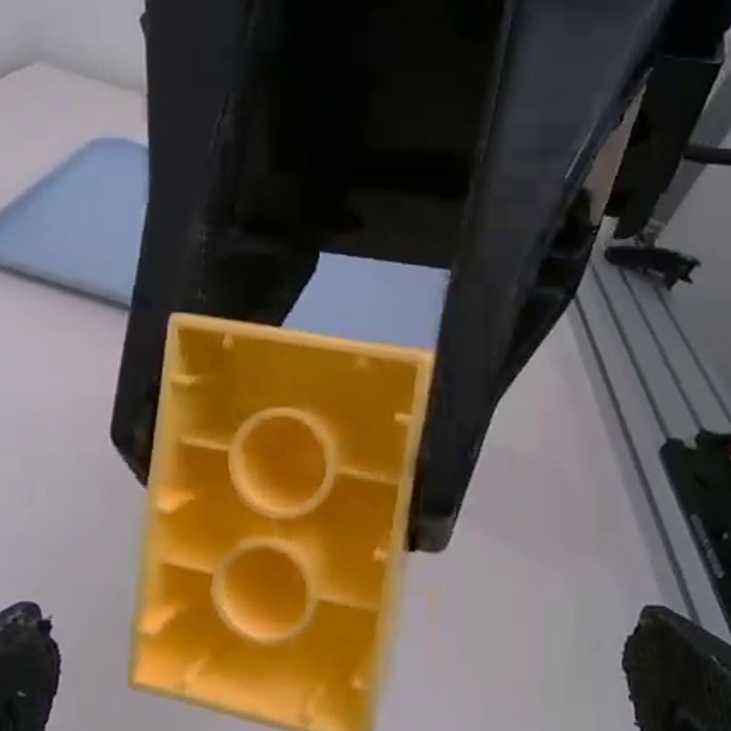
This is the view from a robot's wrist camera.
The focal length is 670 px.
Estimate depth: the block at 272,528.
Looks like 8.2 centimetres.

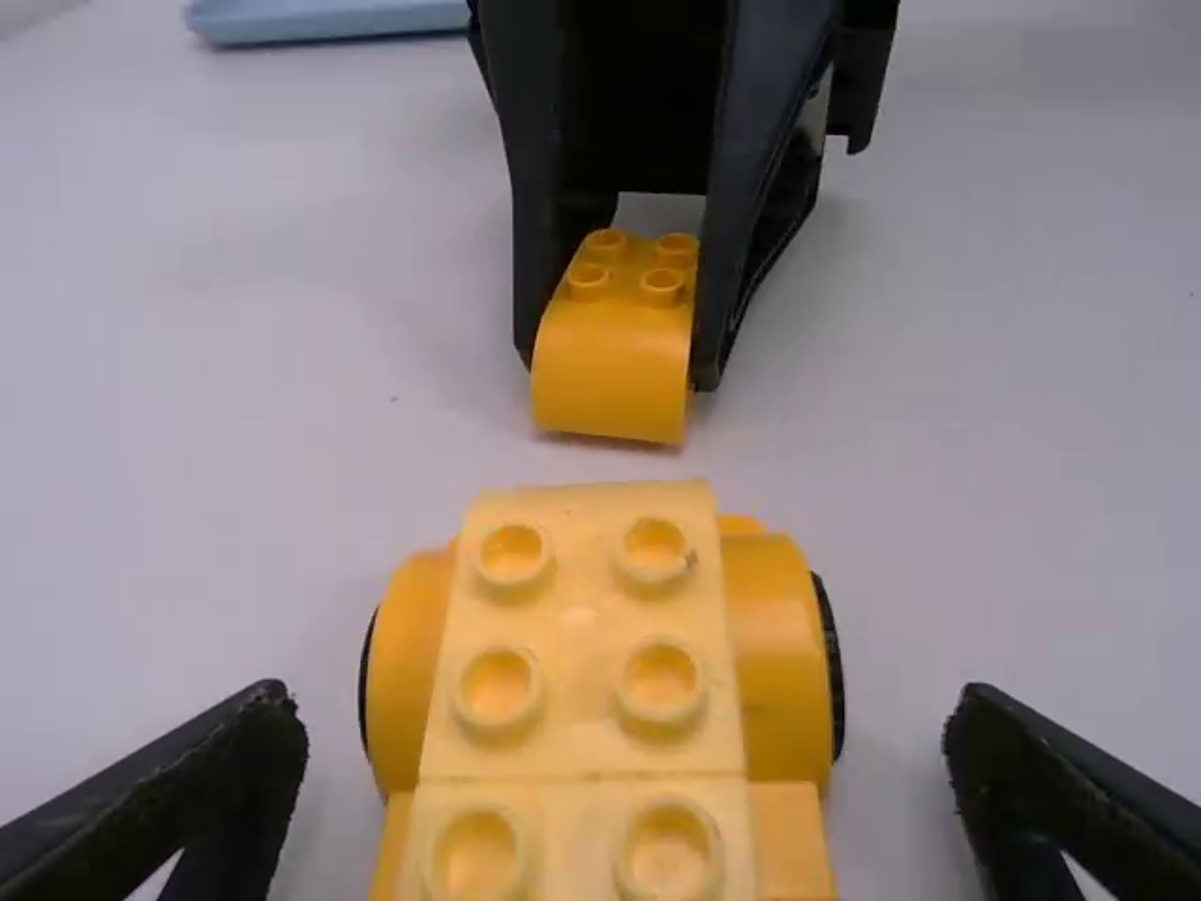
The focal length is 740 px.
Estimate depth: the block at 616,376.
Looks like 14.8 centimetres.

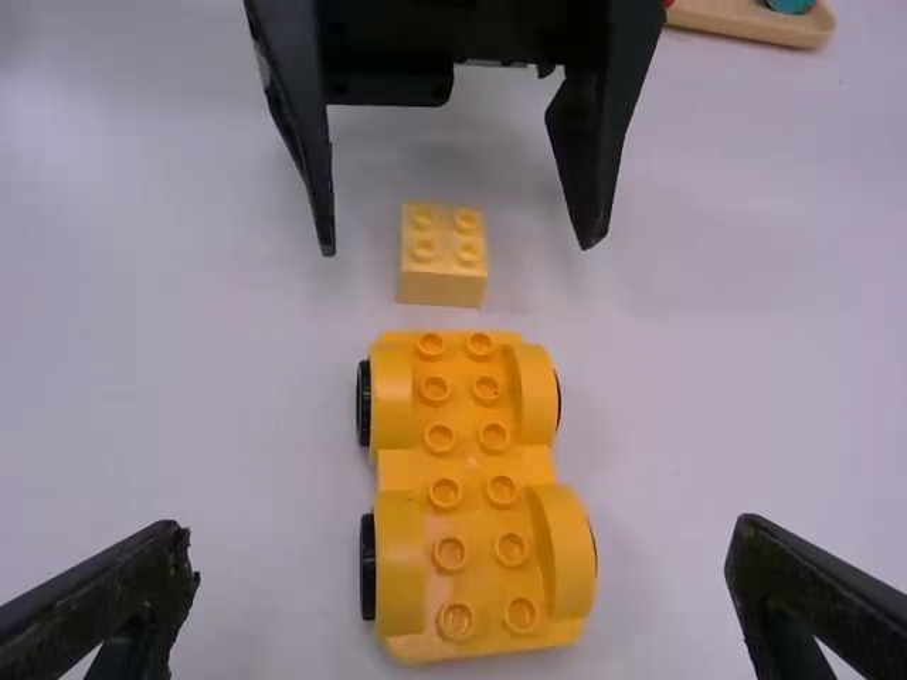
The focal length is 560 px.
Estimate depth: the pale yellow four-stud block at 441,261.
Looks like 20.4 centimetres.

